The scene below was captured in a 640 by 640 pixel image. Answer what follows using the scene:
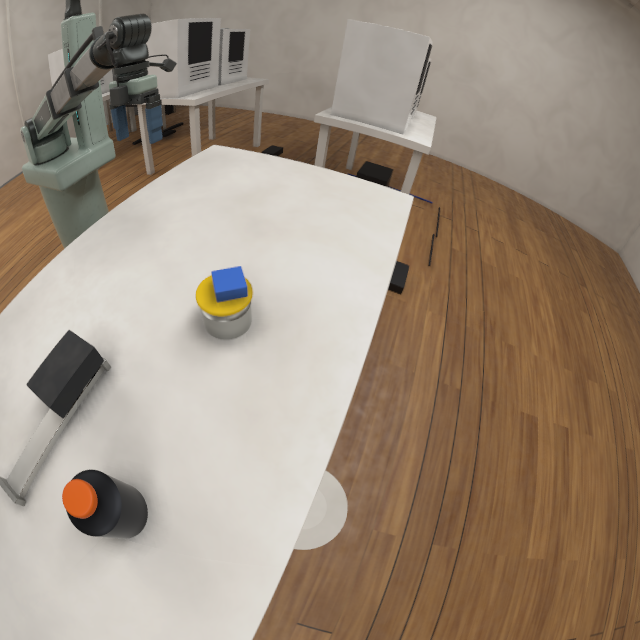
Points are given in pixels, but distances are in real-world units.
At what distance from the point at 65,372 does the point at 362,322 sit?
564 millimetres

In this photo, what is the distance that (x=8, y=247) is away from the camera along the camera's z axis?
161.4cm

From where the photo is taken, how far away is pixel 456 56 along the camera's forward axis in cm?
250.2

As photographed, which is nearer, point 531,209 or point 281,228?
point 281,228

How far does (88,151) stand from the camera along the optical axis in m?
0.804

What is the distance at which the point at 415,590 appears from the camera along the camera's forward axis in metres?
0.841

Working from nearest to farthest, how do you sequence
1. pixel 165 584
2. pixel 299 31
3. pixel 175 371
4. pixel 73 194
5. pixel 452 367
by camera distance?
pixel 165 584
pixel 175 371
pixel 73 194
pixel 452 367
pixel 299 31

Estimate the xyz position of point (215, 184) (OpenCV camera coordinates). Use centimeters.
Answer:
(-33.9, -44.0, 92.4)

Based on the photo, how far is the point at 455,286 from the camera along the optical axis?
1916 millimetres

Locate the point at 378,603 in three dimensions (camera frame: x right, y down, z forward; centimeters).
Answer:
(21.2, 102.8, 80.6)

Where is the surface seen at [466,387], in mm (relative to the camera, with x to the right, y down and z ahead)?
(736, 339, 1447)

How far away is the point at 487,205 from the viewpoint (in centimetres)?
286.0

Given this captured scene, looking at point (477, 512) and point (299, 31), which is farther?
point (299, 31)

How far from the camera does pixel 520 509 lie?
1.058m

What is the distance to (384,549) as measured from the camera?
3.107ft

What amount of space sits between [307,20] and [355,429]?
442.6 cm

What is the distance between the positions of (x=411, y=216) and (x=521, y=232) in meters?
1.311

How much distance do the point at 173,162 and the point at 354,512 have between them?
3103 mm

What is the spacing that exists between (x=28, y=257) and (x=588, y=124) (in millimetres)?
5771

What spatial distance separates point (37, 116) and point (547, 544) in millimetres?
2651

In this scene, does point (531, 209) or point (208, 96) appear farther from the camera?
point (531, 209)

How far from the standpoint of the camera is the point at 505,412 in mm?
1377

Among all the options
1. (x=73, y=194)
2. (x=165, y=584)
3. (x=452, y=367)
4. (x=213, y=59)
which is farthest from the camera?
(x=213, y=59)
